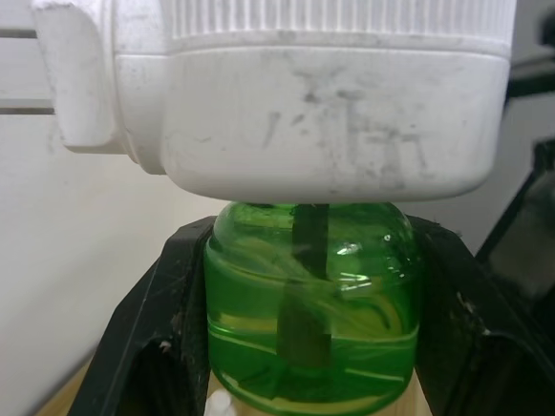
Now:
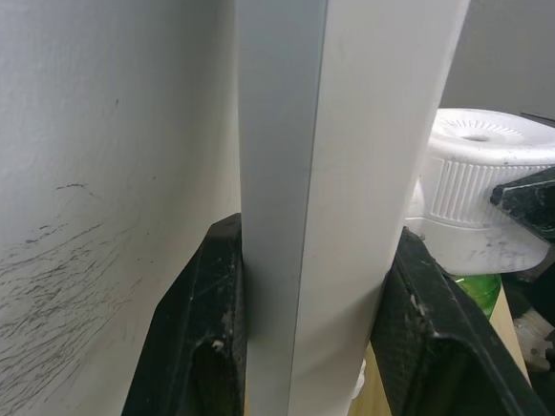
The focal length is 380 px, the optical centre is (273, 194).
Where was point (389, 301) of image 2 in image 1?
on the gripper
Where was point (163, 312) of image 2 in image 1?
on the gripper
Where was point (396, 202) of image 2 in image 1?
moved
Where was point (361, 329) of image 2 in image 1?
moved
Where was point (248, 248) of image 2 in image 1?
moved
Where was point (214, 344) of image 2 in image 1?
on the gripper
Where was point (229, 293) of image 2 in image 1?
on the gripper
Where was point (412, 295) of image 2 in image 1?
on the gripper
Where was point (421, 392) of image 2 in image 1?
on the gripper
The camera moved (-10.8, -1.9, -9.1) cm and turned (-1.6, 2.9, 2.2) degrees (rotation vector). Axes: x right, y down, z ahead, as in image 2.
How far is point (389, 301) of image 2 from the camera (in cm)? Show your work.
In image 1: it moves with the camera, so can't triangulate
Estimated depth ~ 6.9 cm
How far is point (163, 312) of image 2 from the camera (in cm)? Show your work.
In image 1: it moves with the camera, so can't triangulate
Estimated depth ~ 6.3 cm
